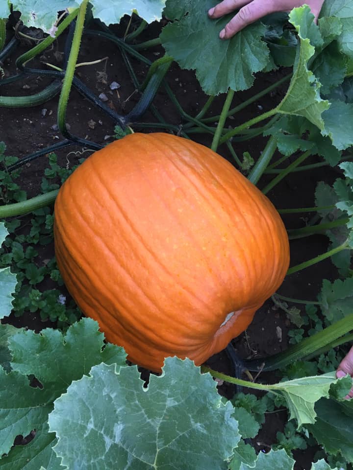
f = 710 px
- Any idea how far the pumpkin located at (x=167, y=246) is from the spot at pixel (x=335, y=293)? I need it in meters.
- Somewhere around 0.407 m.
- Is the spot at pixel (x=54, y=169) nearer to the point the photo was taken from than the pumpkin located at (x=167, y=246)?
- nope
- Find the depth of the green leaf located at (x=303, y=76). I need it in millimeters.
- Depth: 1169 mm.
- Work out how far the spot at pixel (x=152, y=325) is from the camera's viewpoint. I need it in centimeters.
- Maybe 123.4 cm.
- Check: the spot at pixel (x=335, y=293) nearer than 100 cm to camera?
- nope
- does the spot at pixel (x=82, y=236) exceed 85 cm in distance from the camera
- yep
